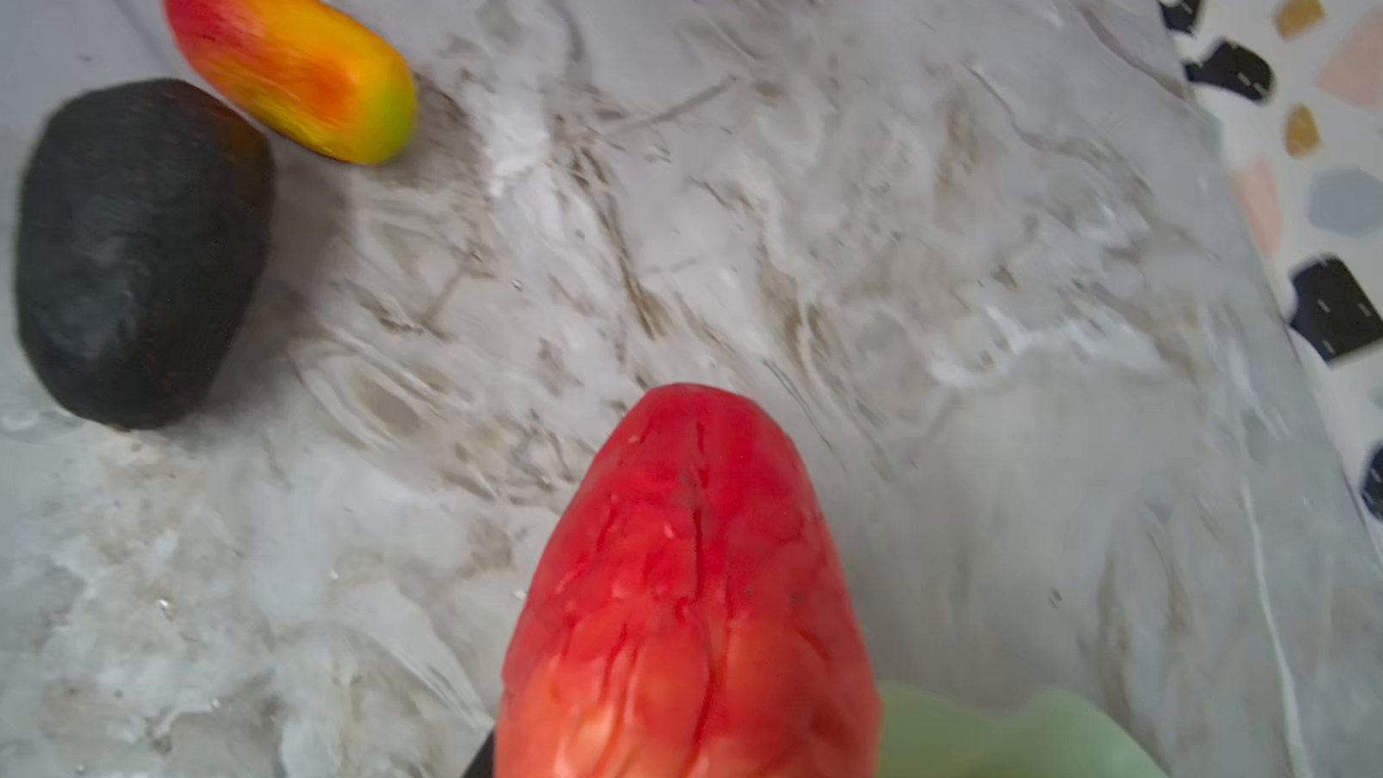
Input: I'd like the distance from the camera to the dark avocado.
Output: 14.5 cm
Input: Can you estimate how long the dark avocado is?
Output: 8.7 cm
